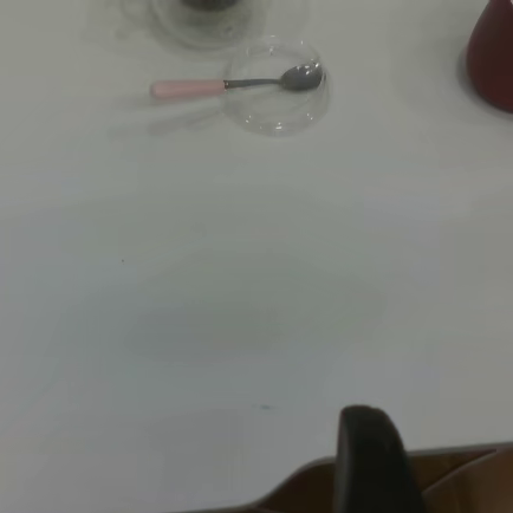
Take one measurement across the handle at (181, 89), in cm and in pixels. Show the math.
True span ≈ 5.9 cm
Edge pixels: (150, 90), (225, 88)
Span in pixels = sqrt((225 - 150)^2 + (90 - 88)^2) = 75 px
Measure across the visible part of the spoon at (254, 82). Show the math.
True span ≈ 13.8 cm
Edge pixels: (153, 96), (323, 74)
Span in pixels = sqrt((323 - 153)^2 + (96 - 74)^2) = 171 px
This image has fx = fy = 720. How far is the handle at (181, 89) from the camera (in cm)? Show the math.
Depth = focal length * true span / span in pixels = 720 * 5.9 / 75 = 56.6 cm
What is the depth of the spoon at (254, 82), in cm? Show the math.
Depth = focal length * true span / span in pixels = 720 * 13.8 / 171 = 58.1 cm
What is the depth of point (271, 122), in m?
0.57
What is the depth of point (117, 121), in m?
0.57
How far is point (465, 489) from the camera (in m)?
1.25
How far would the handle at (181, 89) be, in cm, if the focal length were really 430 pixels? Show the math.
Depth = focal length * true span / span in pixels = 430 * 5.9 / 75 = 33.8 cm
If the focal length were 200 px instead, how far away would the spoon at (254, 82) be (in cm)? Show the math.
Depth = focal length * true span / span in pixels = 200 * 13.8 / 171 = 16.1 cm
